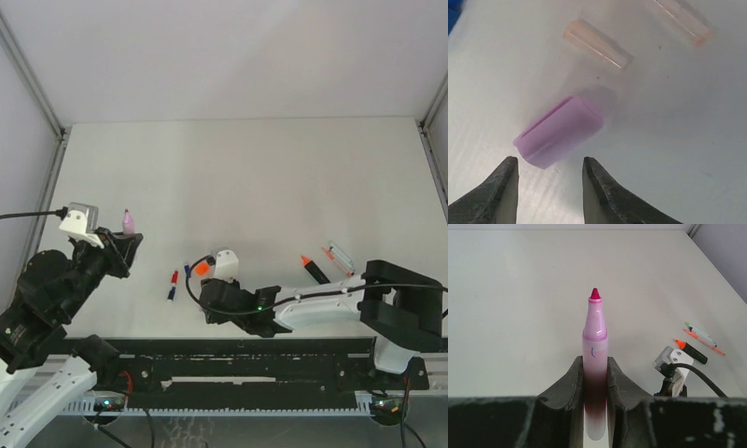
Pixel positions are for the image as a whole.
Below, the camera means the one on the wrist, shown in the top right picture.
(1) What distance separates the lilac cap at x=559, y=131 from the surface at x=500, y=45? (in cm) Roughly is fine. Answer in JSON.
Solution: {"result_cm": 6}
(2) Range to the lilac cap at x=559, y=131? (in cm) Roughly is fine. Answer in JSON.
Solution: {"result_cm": 17}
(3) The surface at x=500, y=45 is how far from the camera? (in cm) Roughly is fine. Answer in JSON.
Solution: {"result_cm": 18}
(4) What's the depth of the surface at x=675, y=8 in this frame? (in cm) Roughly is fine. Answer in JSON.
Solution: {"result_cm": 16}
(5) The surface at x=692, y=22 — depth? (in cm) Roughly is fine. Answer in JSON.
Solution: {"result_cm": 16}
